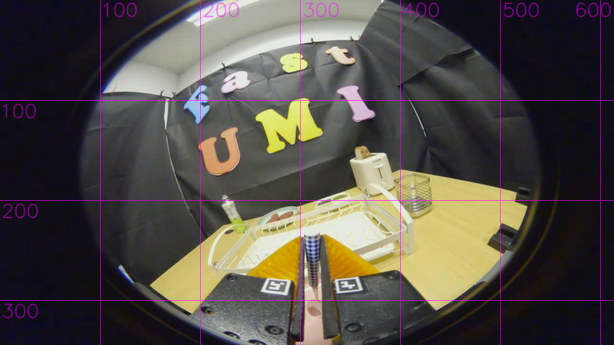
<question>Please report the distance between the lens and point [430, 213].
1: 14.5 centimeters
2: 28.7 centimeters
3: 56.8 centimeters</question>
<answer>2</answer>
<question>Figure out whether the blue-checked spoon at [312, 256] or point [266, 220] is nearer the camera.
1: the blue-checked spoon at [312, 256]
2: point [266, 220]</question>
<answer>1</answer>
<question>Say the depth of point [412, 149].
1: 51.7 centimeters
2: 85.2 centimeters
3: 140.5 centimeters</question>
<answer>2</answer>
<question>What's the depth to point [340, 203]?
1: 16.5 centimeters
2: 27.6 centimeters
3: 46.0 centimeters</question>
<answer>3</answer>
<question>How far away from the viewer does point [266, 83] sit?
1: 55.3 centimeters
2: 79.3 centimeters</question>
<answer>2</answer>
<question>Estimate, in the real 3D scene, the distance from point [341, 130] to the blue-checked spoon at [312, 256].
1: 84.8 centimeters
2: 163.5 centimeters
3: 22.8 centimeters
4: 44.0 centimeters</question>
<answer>1</answer>
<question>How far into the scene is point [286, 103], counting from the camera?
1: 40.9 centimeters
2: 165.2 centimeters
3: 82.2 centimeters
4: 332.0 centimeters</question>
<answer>3</answer>
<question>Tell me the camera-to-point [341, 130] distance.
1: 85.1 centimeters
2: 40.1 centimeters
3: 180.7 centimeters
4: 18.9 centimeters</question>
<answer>1</answer>
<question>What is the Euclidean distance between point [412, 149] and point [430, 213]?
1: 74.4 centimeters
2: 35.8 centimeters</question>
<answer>1</answer>
